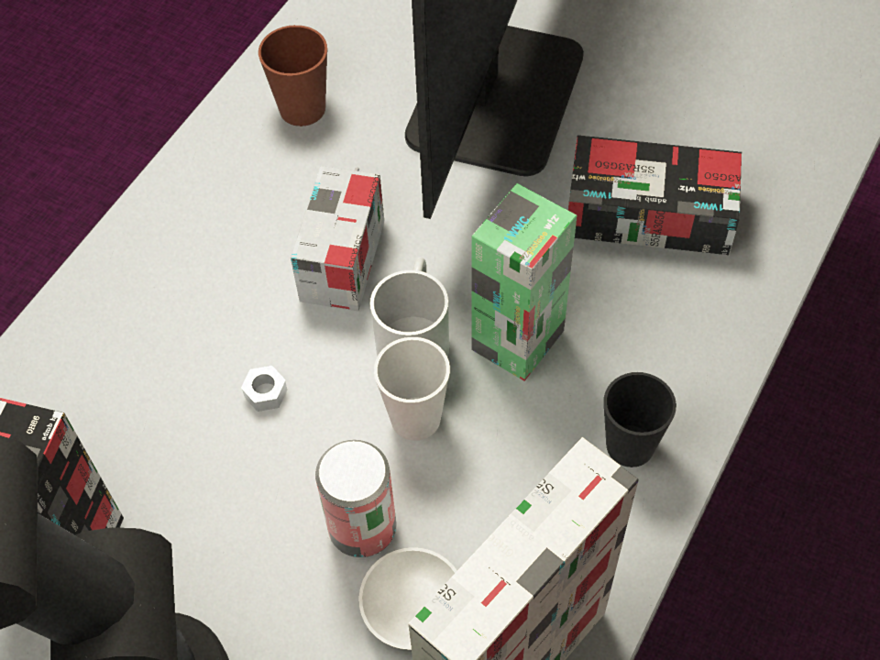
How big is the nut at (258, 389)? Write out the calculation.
Physical size ≈ 4.3 cm
Edges: (243, 393), (285, 384)
Size in pixels = √((285 − 243)² + (393 − 384)²) = 43 px
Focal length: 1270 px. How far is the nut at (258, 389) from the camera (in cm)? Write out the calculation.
Distance = focal length × physical size / size in pixels = 1270 × 4.3 / 43 = 127.0 cm
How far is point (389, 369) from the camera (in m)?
1.240
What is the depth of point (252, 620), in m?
1.177
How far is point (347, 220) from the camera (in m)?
1.320
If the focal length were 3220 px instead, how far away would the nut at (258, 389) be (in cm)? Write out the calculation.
Distance = focal length × physical size / size in pixels = 3220 × 4.3 / 43 = 322.0 cm
